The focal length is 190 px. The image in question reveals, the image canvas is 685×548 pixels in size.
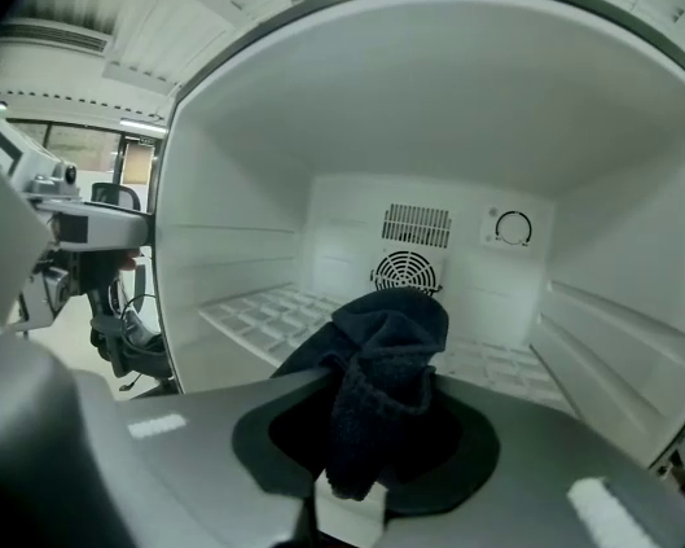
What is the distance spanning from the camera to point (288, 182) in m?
0.26

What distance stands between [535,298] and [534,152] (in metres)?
0.17

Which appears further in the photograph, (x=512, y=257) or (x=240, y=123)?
(x=512, y=257)

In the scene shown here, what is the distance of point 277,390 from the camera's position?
76 mm

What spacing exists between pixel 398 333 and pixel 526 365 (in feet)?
0.55

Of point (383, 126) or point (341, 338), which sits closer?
point (341, 338)

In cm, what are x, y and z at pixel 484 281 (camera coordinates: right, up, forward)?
(17.3, -1.0, 20.1)

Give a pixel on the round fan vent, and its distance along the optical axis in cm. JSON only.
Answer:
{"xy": [408, 276], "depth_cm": 23.5}

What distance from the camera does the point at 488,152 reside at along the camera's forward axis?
12.2 centimetres

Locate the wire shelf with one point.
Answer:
(263, 320)

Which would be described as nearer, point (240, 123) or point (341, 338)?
point (341, 338)

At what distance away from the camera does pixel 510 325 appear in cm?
18.7

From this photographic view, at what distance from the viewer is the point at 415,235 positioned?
0.24 metres

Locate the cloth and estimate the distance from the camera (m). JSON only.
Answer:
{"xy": [387, 359], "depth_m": 0.094}

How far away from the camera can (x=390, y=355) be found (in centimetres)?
9.4

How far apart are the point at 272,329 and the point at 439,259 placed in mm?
204

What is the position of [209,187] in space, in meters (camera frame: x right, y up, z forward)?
(-0.136, 0.085, 0.172)

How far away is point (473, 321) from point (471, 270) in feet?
0.22

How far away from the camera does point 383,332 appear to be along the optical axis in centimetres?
10.1

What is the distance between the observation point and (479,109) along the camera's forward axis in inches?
3.11
